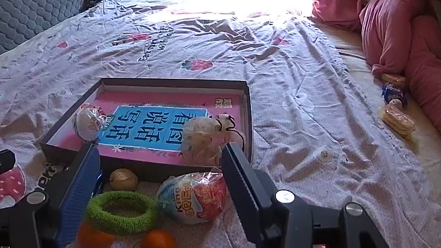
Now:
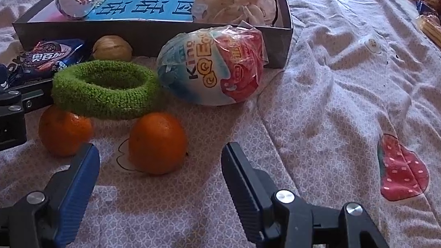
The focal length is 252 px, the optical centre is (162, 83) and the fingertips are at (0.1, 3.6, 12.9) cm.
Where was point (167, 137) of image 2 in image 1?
[164, 246]
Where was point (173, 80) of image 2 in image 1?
[167, 211]
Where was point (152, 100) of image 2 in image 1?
[153, 222]
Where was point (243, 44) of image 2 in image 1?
[212, 189]
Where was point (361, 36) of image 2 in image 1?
[317, 147]
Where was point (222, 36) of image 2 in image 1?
[198, 186]
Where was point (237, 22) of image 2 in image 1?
[213, 161]
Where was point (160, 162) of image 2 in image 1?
out of view
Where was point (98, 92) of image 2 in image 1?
[118, 220]
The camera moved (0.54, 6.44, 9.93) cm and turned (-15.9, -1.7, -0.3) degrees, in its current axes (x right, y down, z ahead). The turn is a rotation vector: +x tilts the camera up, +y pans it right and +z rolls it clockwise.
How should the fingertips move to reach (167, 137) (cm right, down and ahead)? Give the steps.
Match in image 1: (164, 246)
Lens distortion: too large to triangulate
Estimated depth ≈ 14.2 cm
Right of the camera = (x − centre x) × depth ÷ focal length = (167 − 162) × 14.2 ÷ 252 = 0.3 cm
Down from the camera = (y − centre y) × depth ÷ focal length = (137 − 83) × 14.2 ÷ 252 = 3.0 cm
Offset = (right, down, depth) − fingertips = (0.3, 3.0, 14.2) − (0.1, 3.6, 12.9) = (0.2, -0.6, 1.3) cm
Would the fingertips close on that exact spot? maybe
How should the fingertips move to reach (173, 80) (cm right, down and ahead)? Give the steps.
Match in image 1: (167, 211)
Lens distortion: too large to triangulate
Estimated depth ≈ 16.3 cm
Right of the camera = (x − centre x) × depth ÷ focal length = (173 − 162) × 16.3 ÷ 252 = 0.7 cm
Down from the camera = (y − centre y) × depth ÷ focal length = (80 − 83) × 16.3 ÷ 252 = -0.2 cm
Offset = (right, down, depth) − fingertips = (0.7, -0.2, 16.3) − (0.1, 3.6, 12.9) = (0.6, -3.8, 3.4) cm
Would the fingertips close on that exact spot? no
